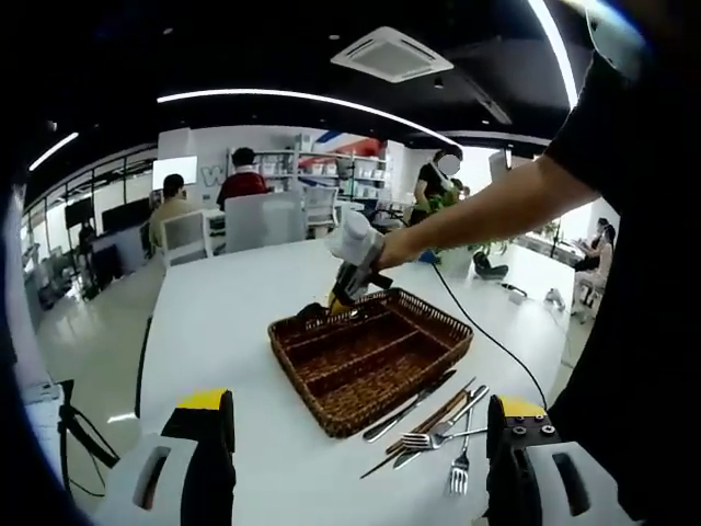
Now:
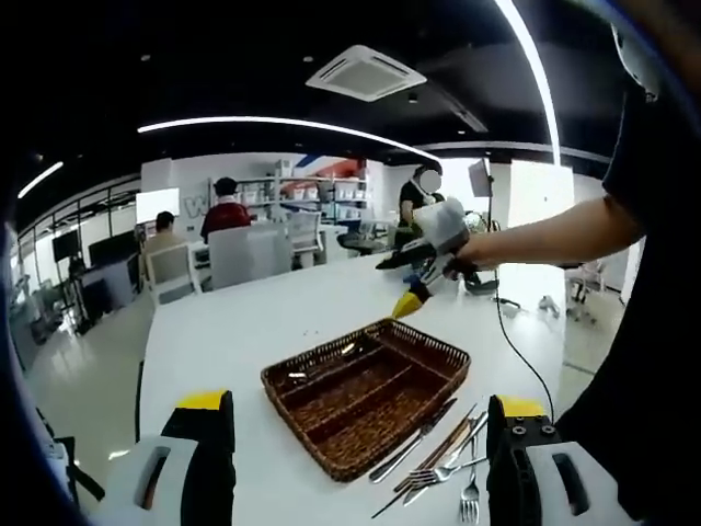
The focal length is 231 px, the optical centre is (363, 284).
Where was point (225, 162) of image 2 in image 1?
[245, 134]
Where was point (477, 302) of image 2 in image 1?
[485, 286]
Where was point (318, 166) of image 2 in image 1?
[338, 142]
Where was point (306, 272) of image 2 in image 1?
[319, 241]
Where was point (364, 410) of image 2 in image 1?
[365, 370]
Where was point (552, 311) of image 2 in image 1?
[558, 305]
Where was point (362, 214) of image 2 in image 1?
[379, 193]
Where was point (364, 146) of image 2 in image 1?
[386, 126]
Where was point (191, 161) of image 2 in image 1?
[210, 131]
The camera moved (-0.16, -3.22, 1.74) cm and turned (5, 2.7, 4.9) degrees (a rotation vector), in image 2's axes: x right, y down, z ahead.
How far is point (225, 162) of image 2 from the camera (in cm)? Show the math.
Same point in image 1: (245, 134)
Lens distortion: too large to triangulate
Estimated depth ≈ 411.5 cm
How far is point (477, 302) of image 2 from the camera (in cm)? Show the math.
Same point in image 1: (485, 286)
Lens distortion: too large to triangulate
Estimated depth ≈ 79.6 cm
